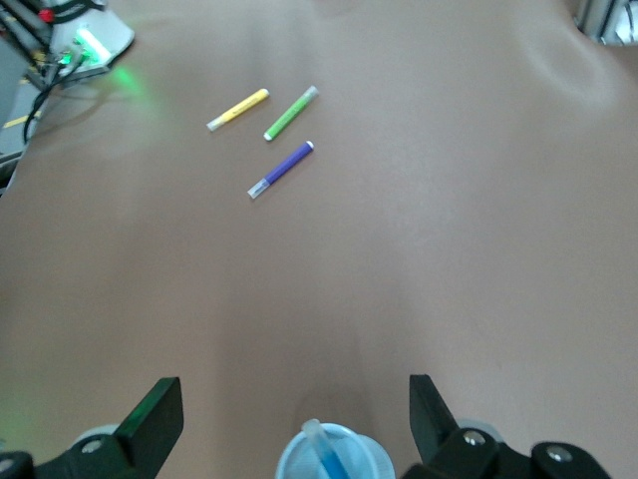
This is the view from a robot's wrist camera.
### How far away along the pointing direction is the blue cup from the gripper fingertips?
6.3 in.

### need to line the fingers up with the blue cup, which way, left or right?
Left.

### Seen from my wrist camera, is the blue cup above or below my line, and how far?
Down 6.1 in.

